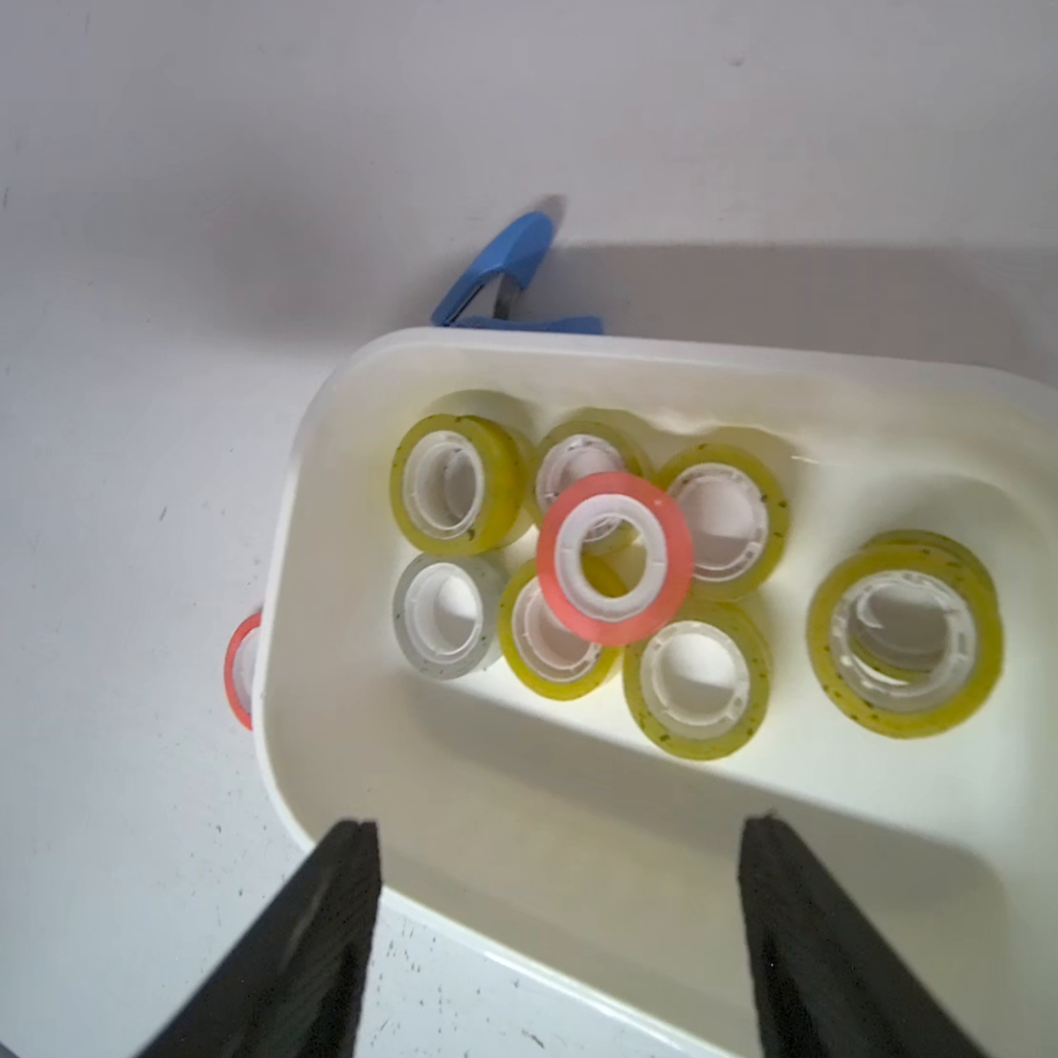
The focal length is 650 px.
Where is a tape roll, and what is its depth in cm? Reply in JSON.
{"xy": [905, 623], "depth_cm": 19.1}
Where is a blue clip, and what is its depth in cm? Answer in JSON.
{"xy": [503, 268], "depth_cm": 25.2}
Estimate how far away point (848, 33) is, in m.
0.229
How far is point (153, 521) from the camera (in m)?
0.338
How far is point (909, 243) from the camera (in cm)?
21.6
